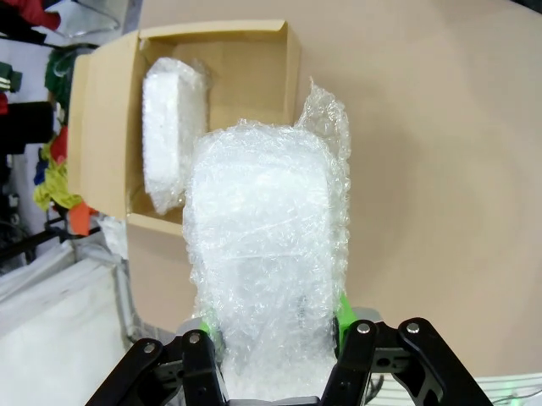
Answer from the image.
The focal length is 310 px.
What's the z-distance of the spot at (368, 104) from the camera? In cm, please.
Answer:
Its depth is about 35.0 centimetres.
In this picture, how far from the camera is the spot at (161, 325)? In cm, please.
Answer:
It's roughly 49.8 centimetres from the lens.
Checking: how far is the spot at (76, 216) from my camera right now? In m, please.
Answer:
Maybe 1.369 metres.
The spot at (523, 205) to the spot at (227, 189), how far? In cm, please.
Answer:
Roughly 42.4 centimetres in a straight line.
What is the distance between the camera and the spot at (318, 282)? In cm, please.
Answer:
11.1 centimetres from the camera.
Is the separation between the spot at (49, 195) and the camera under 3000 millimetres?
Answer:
Yes.
